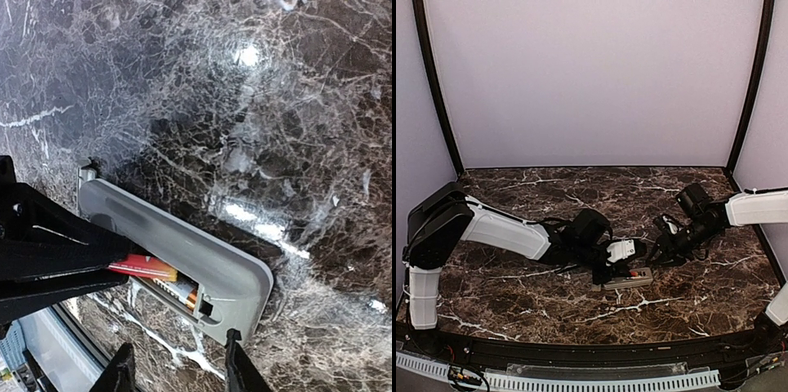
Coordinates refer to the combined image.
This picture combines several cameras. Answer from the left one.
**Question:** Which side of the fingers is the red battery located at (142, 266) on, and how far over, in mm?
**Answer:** Just about 18 millimetres left.

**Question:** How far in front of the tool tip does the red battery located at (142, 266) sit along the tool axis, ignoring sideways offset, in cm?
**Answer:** Looks like 4.9 centimetres.

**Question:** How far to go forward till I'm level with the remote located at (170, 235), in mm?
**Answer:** 55 millimetres or so.

